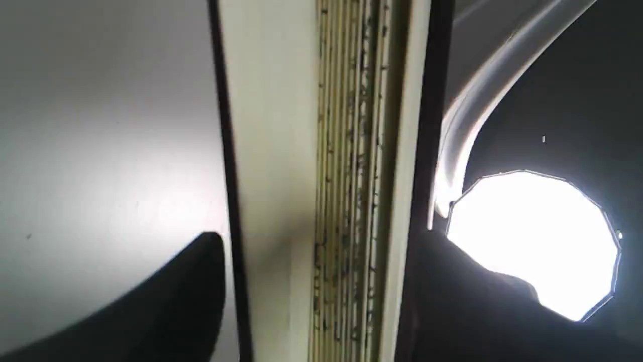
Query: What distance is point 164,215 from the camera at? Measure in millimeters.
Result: about 334 mm
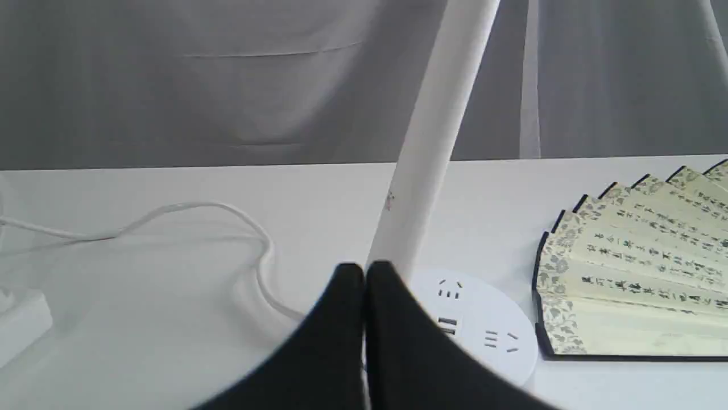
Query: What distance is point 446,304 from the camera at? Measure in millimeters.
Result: about 390 mm
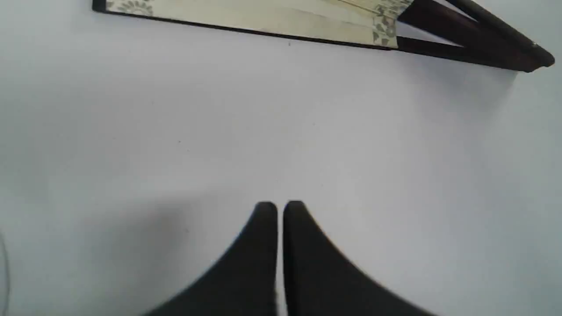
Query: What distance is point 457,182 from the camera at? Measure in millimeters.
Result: about 286 mm
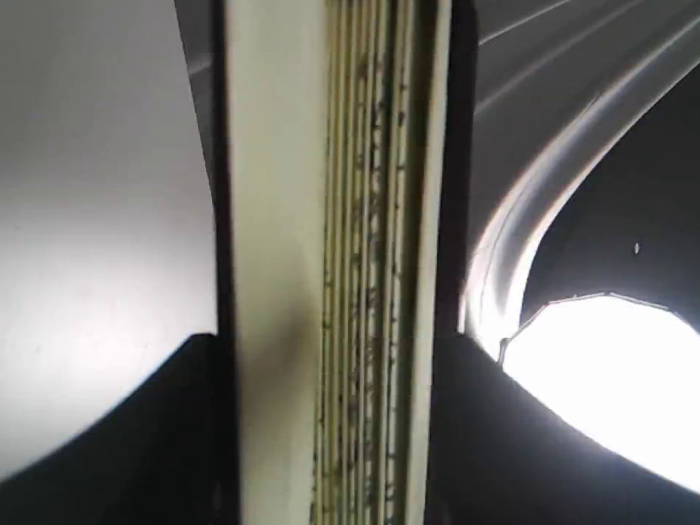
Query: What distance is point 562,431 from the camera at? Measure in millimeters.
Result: about 87 mm
